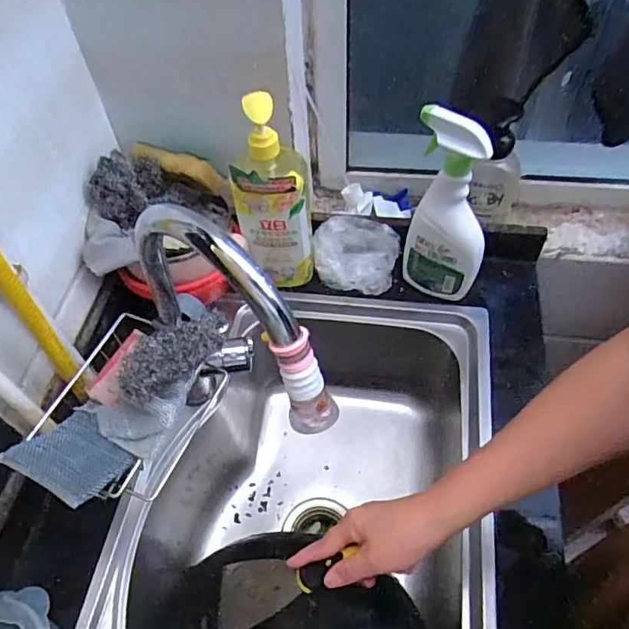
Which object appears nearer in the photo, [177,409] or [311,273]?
[177,409]

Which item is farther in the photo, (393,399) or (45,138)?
(393,399)

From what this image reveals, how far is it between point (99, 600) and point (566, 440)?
0.495m

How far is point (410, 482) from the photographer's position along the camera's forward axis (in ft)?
2.566

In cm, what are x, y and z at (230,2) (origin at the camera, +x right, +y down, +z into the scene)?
(-9.0, -32.8, 59.2)

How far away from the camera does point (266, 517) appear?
75.9cm

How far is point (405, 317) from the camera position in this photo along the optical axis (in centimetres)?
73.6

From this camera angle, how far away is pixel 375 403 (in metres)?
0.815

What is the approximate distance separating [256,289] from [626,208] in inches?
28.27

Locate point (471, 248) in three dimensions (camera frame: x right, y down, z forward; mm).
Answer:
(199, -81, 680)

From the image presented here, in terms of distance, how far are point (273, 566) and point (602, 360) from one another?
1.111ft

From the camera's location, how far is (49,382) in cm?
61.4

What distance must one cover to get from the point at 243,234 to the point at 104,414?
30.8 centimetres

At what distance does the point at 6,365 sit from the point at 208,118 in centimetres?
38.6

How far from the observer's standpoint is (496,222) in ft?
2.561

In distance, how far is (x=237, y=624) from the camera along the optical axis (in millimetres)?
450

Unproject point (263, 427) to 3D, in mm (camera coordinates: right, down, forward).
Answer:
(-82, 183, 823)

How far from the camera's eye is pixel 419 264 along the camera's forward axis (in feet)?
2.366

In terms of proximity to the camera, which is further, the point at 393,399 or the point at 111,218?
the point at 393,399

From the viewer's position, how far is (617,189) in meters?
0.836

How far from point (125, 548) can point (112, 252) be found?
0.353 meters

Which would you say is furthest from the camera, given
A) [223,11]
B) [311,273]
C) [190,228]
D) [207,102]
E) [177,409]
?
[311,273]

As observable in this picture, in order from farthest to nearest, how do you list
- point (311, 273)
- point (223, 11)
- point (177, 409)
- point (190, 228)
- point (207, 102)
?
point (311, 273)
point (207, 102)
point (223, 11)
point (177, 409)
point (190, 228)
